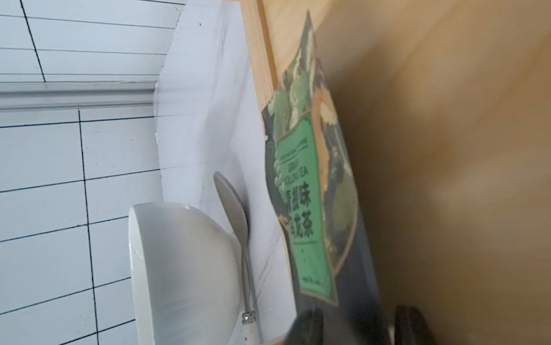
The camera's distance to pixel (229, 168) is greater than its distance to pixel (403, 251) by 215 mm.
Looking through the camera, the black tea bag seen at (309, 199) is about 112 mm away.
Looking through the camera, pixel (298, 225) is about 122 mm away.
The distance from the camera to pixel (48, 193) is 627 mm.
